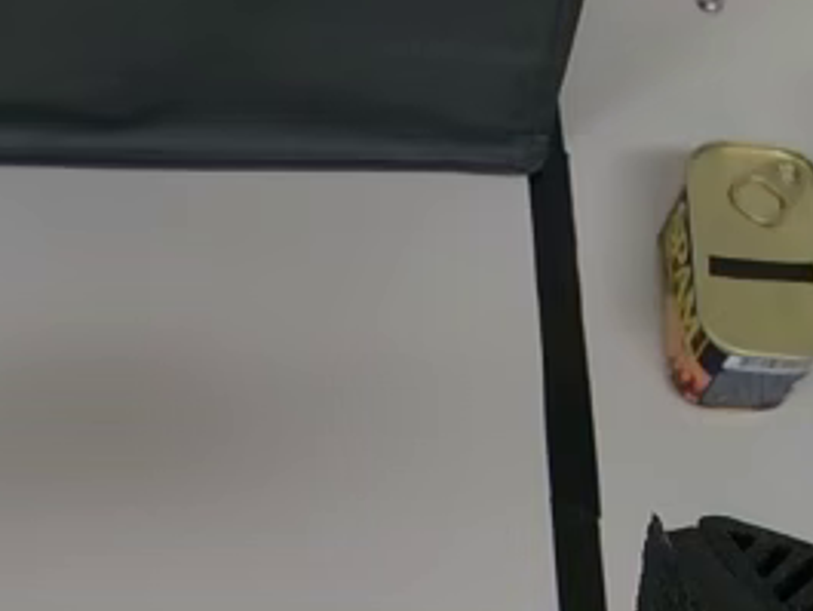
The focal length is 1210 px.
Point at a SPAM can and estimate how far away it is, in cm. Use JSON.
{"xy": [750, 250], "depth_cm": 47.0}
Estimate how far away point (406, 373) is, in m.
0.496
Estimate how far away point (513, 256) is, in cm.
52.2
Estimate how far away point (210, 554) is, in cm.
46.1
